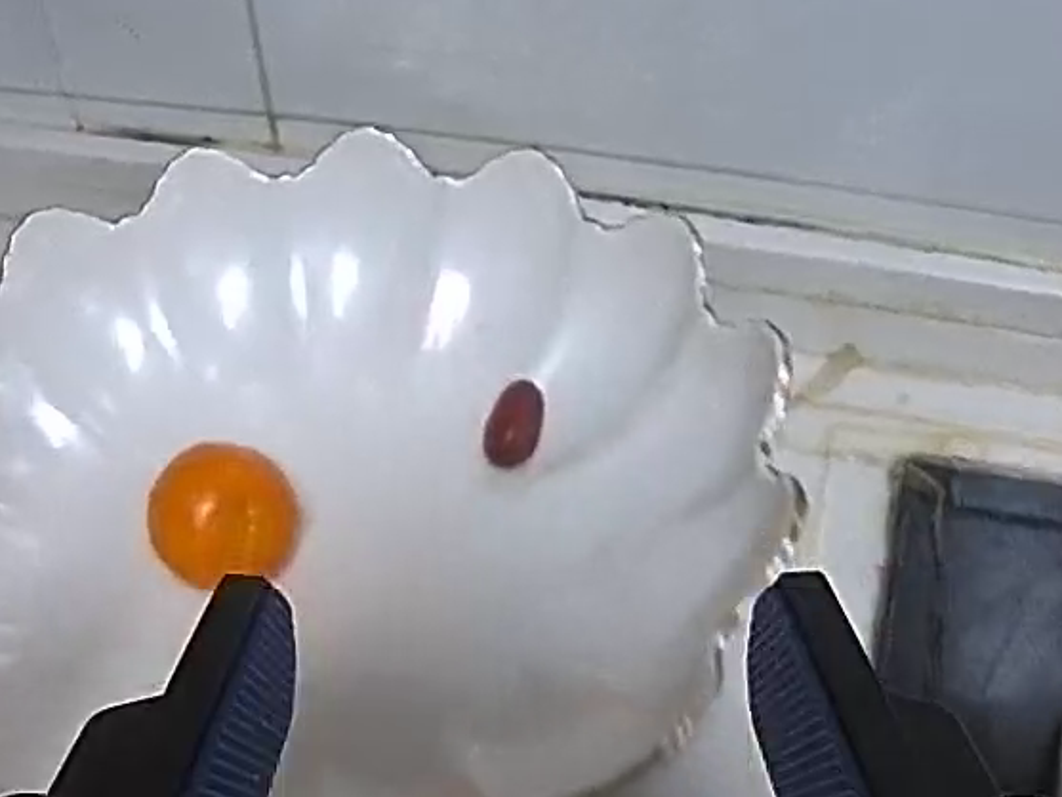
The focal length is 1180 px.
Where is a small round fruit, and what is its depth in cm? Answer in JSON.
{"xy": [222, 508], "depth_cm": 32.2}
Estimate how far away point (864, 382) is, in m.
0.409
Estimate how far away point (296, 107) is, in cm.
45.4
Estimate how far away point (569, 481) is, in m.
0.369
